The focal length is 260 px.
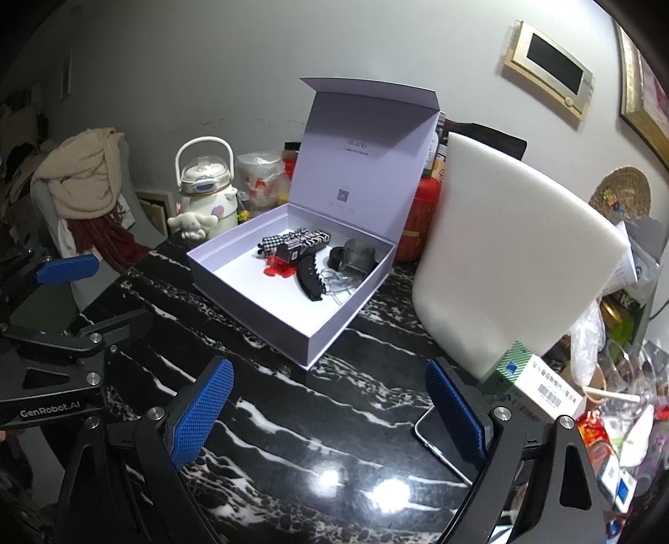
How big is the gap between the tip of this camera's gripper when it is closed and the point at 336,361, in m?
0.170

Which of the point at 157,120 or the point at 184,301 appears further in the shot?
the point at 157,120

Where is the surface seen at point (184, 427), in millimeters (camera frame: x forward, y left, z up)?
(64, 47, -46)

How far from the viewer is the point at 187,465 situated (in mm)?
173

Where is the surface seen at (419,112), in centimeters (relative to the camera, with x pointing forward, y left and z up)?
(30.3, -13.3, 25.6)

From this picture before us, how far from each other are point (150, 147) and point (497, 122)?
1.179 metres

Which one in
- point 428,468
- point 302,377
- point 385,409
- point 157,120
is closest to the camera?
point 428,468

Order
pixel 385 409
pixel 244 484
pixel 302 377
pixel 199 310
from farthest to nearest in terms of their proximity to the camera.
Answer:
pixel 199 310, pixel 302 377, pixel 385 409, pixel 244 484

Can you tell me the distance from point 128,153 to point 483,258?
115.4cm

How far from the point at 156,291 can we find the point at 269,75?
0.598 meters

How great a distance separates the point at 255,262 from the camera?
1.340 feet

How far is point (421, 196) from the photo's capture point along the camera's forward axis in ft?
1.206

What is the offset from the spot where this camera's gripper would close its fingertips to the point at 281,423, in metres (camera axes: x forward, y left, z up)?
(0.097, 0.050, -0.100)

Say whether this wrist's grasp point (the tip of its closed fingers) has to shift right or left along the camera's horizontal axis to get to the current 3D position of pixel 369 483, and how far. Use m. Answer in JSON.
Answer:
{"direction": "right", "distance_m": 0.036}

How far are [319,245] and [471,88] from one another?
0.491 metres

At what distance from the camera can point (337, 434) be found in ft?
0.735

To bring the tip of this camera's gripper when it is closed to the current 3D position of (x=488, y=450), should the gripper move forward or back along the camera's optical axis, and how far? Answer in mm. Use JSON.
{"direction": "back", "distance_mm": 75}

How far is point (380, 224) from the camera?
39.0 centimetres

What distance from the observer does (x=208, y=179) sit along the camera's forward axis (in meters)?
0.311

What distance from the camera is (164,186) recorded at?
33.17 inches

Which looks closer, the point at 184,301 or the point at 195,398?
the point at 195,398

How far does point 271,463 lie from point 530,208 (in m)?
0.333

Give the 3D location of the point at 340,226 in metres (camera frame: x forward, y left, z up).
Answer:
(0.426, -0.017, 0.100)

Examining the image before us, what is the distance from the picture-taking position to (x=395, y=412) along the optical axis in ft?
0.807

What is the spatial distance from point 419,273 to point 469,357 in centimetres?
15.1

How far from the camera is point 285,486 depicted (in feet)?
0.581

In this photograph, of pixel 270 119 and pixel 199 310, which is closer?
pixel 199 310
